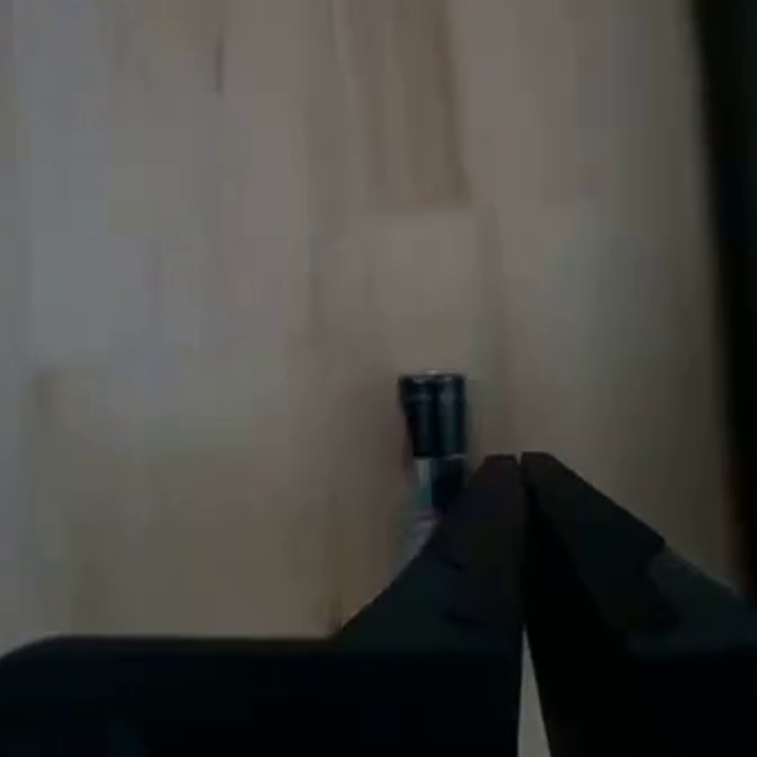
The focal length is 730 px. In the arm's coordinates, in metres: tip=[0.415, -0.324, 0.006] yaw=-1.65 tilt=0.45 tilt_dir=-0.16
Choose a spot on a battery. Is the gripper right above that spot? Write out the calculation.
Battery: at (430, 470)
Spot straight below the gripper: (503, 477)
Error right in the picture ≈ -0.011 m
Error up in the picture ≈ 0.001 m
Picture right, in the arm's axes = (cos(yaw), sin(yaw)) = (cos(-1.65), sin(-1.65)) = (-0.079, -0.997)
Picture up, in the arm's axes = (-sin(yaw), cos(yaw)) = (0.997, -0.079)
Move = error right × picture right + error up × picture up = -0.011 × (-0.079, -0.997) + 0.001 × (0.997, -0.079) = (0.002, 0.011) m
New position = tip + move = (0.415, -0.324) + (0.002, 0.011) = (0.417, -0.313) m
Distance to move = √(0.002² + 0.011²) = 0.011 m
Lined up (within 0.02 m)? 0.011 < 0.02, so yes
